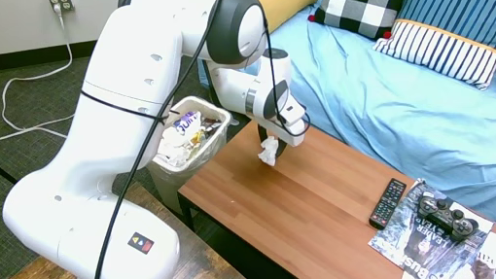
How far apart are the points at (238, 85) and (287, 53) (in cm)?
14.4
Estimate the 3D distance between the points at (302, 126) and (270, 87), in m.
0.191
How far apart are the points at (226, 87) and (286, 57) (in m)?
0.162
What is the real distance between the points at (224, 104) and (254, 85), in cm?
9.0
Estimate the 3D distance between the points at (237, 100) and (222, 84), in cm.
5.5
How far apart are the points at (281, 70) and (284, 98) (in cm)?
6.7
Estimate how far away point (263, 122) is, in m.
1.090
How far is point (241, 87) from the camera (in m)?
0.892
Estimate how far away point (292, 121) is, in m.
0.978
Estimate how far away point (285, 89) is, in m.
0.894
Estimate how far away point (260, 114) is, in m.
0.896
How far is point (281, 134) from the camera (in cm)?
104.8
